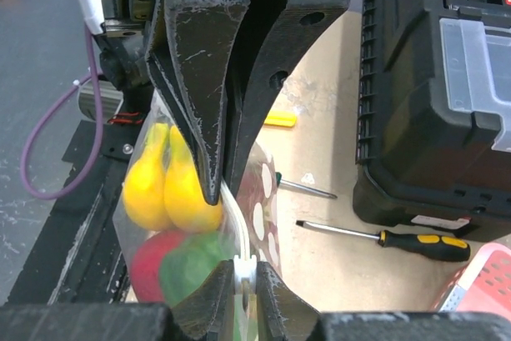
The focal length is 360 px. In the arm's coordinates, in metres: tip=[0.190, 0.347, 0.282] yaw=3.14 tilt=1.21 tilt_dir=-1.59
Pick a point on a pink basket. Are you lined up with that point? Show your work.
Pink basket: pixel (501, 287)
Spot straight below the gripper: (245, 267)
Error right in the image ≈ 0.285 m
Error up in the image ≈ 0.034 m, after correcting for the viewing angle (in raw pixels, the point is below the landing spot)
Image right, in the arm's axes = (cos(yaw), sin(yaw)) = (cos(3.14), sin(3.14)) = (-1.000, 0.002)
Image up, in the arm's axes = (-sin(yaw), cos(yaw)) = (-0.002, -1.000)
Move = error right × image right + error up × image up = 0.285 × (-1.000, 0.002) + 0.034 × (-0.002, -1.000) = (-0.285, -0.033) m
New position = tip + move = (0.190, 0.347) + (-0.285, -0.033) = (-0.095, 0.314) m
Length of the move = √((-0.285)² + (-0.033)²) = 0.287 m
Lined up (within 0.02 m)? 0.287 ≥ 0.02, so no
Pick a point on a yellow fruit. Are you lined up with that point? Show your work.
Yellow fruit: pixel (142, 188)
Spot straight below the gripper: (245, 267)
Error right in the image ≈ -0.070 m
Error up in the image ≈ 0.080 m
Image right, in the arm's axes = (cos(yaw), sin(yaw)) = (cos(3.14), sin(3.14)) = (-1.000, 0.002)
Image up, in the arm's axes = (-sin(yaw), cos(yaw)) = (-0.002, -1.000)
Move = error right × image right + error up × image up = -0.070 × (-1.000, 0.002) + 0.080 × (-0.002, -1.000) = (0.070, -0.080) m
New position = tip + move = (0.190, 0.347) + (0.070, -0.080) = (0.260, 0.267) m
Length of the move = √(0.070² + (-0.080)²) = 0.106 m
Lined up (within 0.02 m)? 0.106 ≥ 0.02, so no
